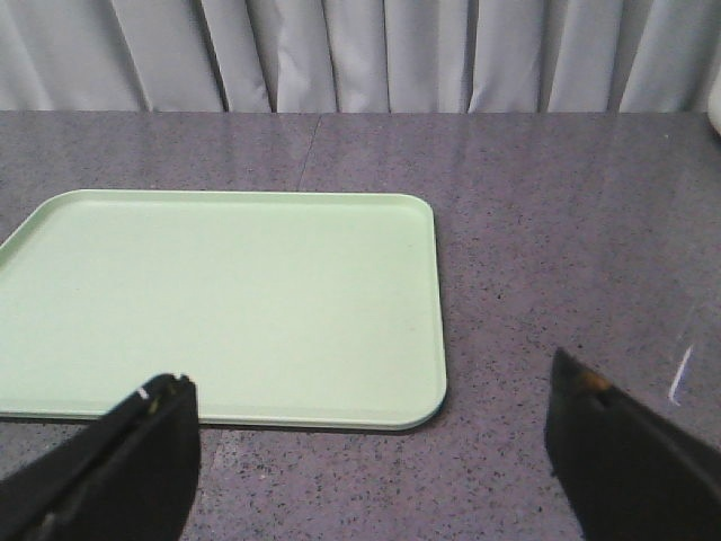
(1) Could you estimate how far the spot at pixel column 169, row 488 is from the camera, in mm?
Solution: 102 millimeters.
(2) am i right that the spot at pixel column 303, row 269 is further from camera than the spot at pixel column 59, row 408
Yes or no?
Solution: Yes.
(3) Give me the depth of the spot at pixel column 592, row 95. I need it in mm.
Solution: 697 millimeters.
(4) Which is the more faraway one, the spot at pixel column 308, row 71 or the spot at pixel column 238, row 268?
Solution: The spot at pixel column 308, row 71.
(5) What's the depth of the spot at pixel column 657, row 148 in this frame, in mm?
Solution: 628 millimeters.
(6) I'm wondering how far the spot at pixel column 59, row 408 is from the spot at pixel column 303, row 269. I need it in mm.
Solution: 200 millimeters.
